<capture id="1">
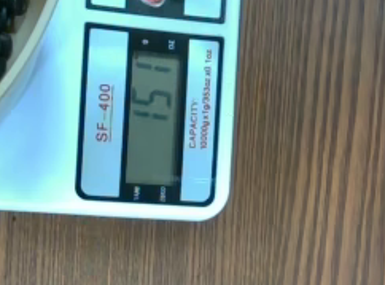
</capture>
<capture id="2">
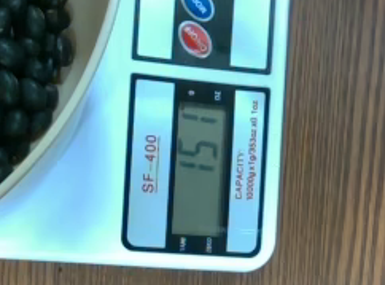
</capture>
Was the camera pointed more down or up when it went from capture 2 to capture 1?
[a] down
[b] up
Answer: [a]
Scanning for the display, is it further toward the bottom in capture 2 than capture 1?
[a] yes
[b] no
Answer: [a]
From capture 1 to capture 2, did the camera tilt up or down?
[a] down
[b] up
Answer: [b]
